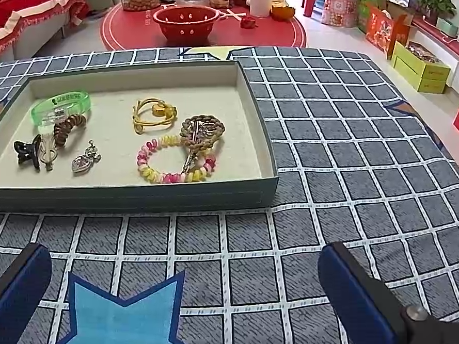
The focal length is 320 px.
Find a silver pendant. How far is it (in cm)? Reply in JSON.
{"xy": [81, 163], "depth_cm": 29.8}
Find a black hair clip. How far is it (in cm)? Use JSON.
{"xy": [27, 151], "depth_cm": 29.8}
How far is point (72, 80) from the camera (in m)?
0.398
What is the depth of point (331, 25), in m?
2.218
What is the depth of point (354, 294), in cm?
7.5
